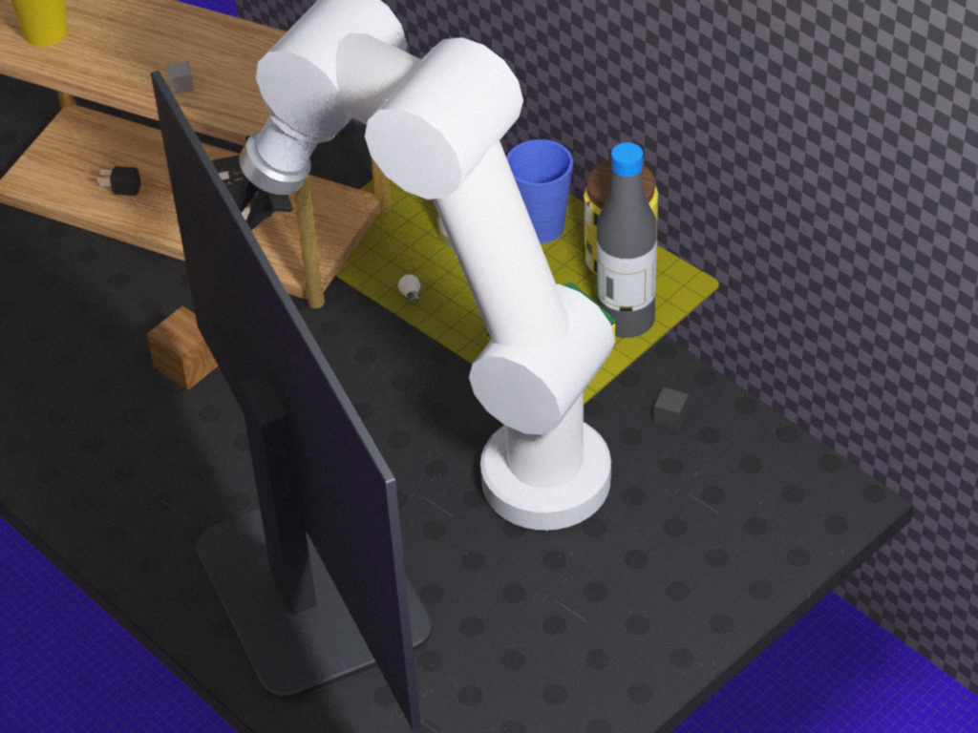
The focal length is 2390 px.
how far is it the cup at pixel x=542, y=184 to pixel x=499, y=511
(A) 0.74 meters
(B) 0.38 meters
(B) 0.38 meters
Say the depth of the plug at pixel x=121, y=180.
(A) 1.32 meters
(B) 0.34 meters
(C) 2.61 meters
(D) 0.66 meters
(C) 2.61 meters
distance the bottle at pixel x=627, y=247 and the bulb at pixel x=410, y=288
(A) 0.03 meters
(B) 0.06 meters
(C) 0.13 meters
(D) 0.26 meters
(D) 0.26 meters
From this vantage point, how far off is the bulb at pixel x=410, y=288?
(A) 2.52 meters
(B) 3.87 meters
(C) 5.95 meters
(A) 2.52 meters
In this picture, how far from the camera is the bottle at pixel x=627, y=247?
(A) 2.38 meters
(B) 4.88 meters
(A) 2.38 meters
